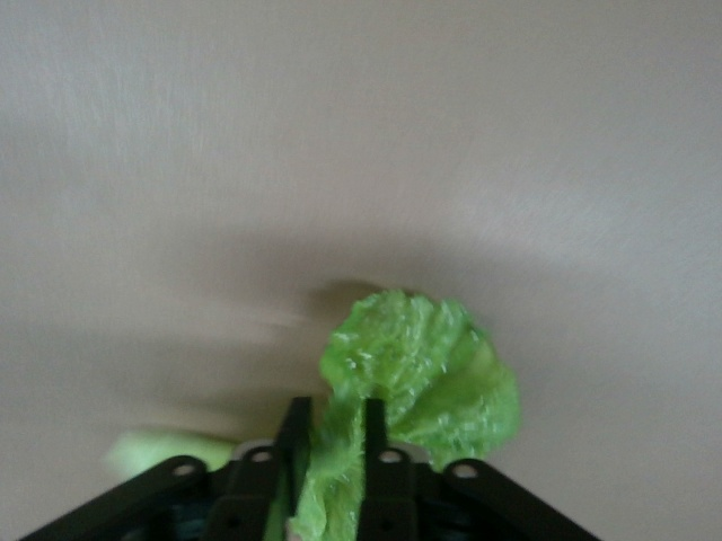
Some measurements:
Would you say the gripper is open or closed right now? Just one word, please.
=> Open
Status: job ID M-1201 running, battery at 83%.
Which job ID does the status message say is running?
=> M-1201
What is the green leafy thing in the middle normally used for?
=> Eating, often in salads or sandwiches
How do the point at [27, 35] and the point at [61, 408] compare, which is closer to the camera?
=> The point at [27, 35].
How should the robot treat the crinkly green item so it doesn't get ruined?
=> Grip it gently to avoid tearing
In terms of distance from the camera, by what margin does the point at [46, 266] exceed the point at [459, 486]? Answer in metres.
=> 0.058 metres.
